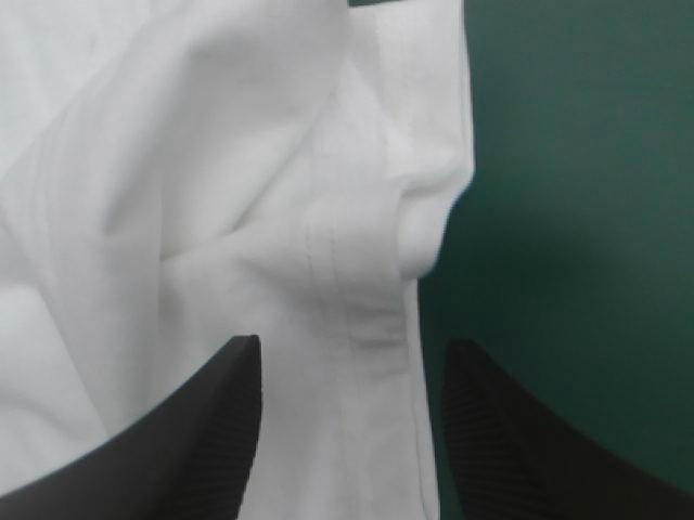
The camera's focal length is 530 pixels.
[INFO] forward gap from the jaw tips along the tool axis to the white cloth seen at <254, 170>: 4.2 cm
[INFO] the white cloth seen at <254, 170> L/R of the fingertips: Left
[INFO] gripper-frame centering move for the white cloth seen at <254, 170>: Left by 2.7 cm, up by 3.8 cm
